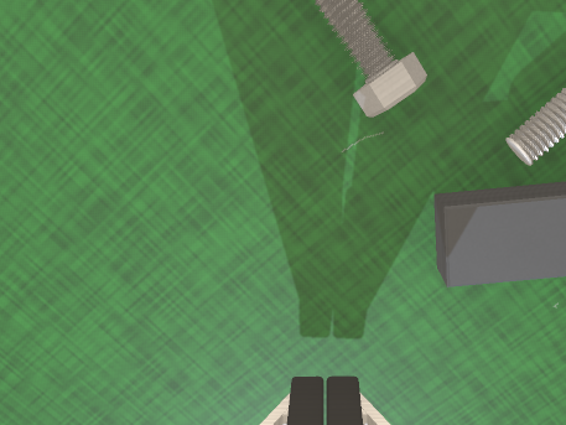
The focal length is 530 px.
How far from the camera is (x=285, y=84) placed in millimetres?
145

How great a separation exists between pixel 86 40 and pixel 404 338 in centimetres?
12.1

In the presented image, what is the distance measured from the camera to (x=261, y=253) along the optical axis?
15.7 cm

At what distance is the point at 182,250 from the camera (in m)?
0.159

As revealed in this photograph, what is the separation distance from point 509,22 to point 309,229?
7.6 centimetres

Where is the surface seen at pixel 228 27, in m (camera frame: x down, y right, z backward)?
(-0.047, -0.014, -0.143)

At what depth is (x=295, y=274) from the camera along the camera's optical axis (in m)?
0.157

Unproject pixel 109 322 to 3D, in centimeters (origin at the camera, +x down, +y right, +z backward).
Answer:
(3.4, -5.3, -16.7)

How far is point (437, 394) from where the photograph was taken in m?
0.162

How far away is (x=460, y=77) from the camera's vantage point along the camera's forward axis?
0.139 m

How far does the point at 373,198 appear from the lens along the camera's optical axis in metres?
0.150

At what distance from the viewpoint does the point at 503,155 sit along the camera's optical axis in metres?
0.143

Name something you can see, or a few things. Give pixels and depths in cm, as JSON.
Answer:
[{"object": "block", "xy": [555, 229], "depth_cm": 13.0}, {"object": "bolt", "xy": [346, 15], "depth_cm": 12.9}]
